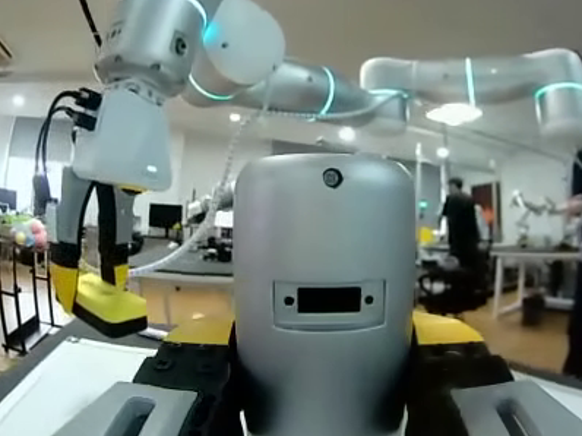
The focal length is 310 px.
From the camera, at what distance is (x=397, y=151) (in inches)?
181.63

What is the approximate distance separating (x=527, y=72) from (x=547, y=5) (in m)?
2.237

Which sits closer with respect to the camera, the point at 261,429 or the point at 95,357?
the point at 261,429

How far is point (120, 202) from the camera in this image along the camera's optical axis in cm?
27.3

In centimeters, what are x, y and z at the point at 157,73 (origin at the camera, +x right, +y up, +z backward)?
(-11.6, 11.5, -22.2)

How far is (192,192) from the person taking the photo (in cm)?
448.5

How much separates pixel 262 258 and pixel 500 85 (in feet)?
1.985

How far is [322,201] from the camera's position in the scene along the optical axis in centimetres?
7.1

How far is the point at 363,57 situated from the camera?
8.936 feet

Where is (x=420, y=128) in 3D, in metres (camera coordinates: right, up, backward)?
(2.084, 1.438, -4.549)

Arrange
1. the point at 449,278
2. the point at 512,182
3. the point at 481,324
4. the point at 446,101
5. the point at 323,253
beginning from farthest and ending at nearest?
the point at 512,182 → the point at 481,324 → the point at 449,278 → the point at 446,101 → the point at 323,253

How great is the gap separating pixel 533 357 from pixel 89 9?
451.4 cm

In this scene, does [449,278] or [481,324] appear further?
[481,324]

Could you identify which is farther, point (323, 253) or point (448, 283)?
point (448, 283)

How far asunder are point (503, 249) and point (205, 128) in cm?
447.1

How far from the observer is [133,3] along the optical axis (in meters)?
0.198

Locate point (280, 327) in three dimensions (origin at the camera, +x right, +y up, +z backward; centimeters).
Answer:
(-0.3, -2.7, -7.3)

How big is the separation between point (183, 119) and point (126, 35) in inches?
184.03

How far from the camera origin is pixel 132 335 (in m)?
0.453

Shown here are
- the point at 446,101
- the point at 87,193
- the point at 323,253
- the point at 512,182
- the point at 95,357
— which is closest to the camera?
the point at 323,253

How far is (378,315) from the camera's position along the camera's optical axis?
72mm

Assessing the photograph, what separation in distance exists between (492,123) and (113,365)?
4965 mm

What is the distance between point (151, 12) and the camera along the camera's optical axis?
0.657 ft
